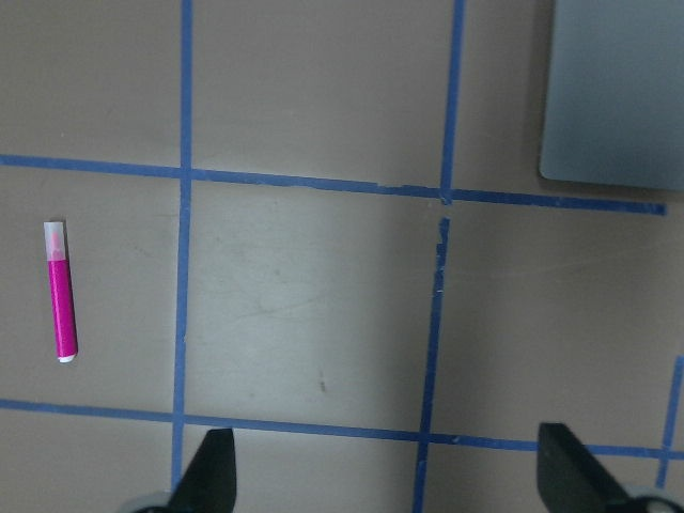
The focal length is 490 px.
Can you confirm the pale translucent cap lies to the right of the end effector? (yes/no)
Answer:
No
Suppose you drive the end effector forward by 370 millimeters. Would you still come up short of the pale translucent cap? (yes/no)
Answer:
No
